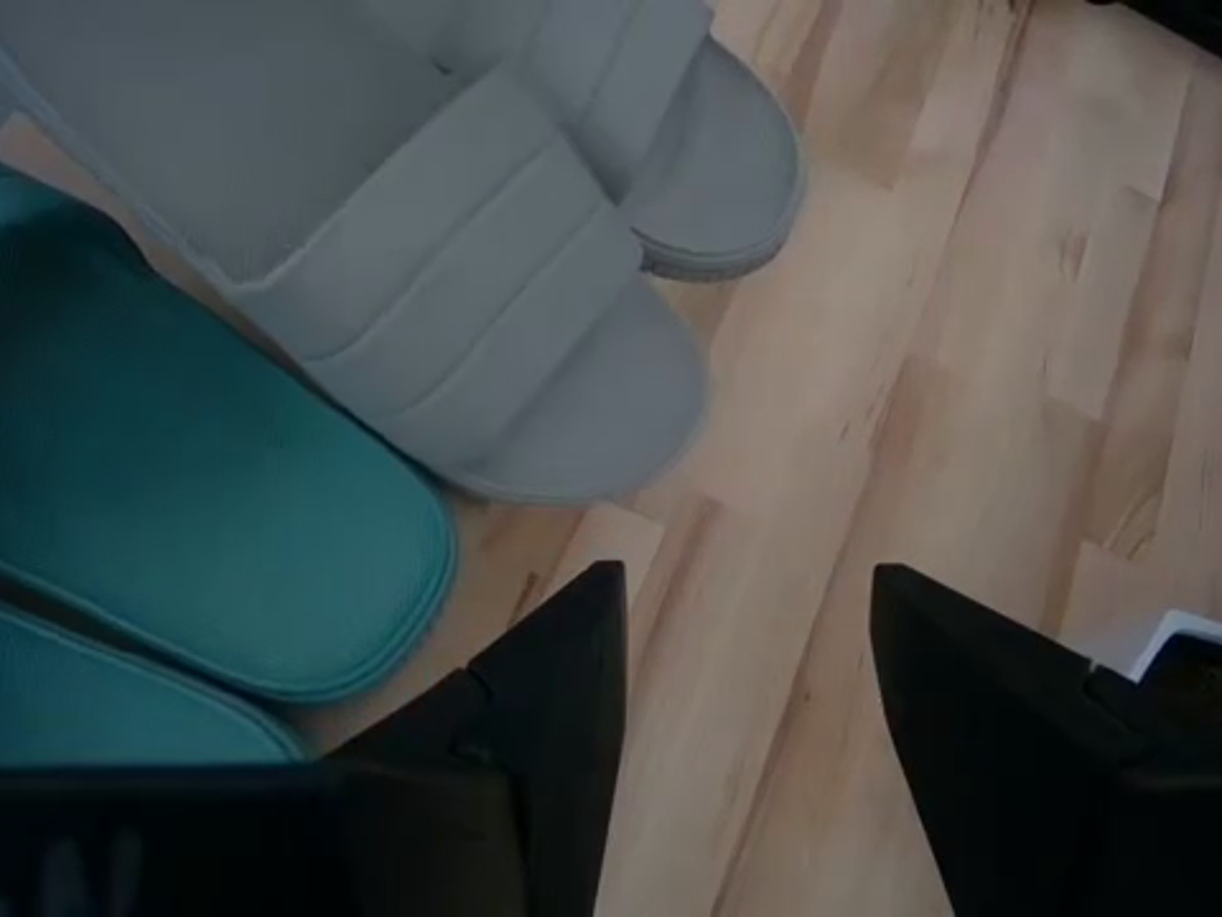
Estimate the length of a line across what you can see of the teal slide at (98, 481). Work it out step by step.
Actual size ~ 9.3 cm
Edges: (51, 598), (177, 292)
Size in the image = sqrt((177 - 51)**2 + (598 - 292)**2) = 331 px
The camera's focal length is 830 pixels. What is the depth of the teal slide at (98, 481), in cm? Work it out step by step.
Depth = focal length * actual size / size in the image = 830 * 9.3 / 331 = 23.3 cm
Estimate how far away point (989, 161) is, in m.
0.564
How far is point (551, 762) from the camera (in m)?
0.068
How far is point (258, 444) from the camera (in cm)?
24.1
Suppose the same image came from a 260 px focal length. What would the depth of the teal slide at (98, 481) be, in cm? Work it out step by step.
Depth = focal length * actual size / size in the image = 260 * 9.3 / 331 = 7.3 cm
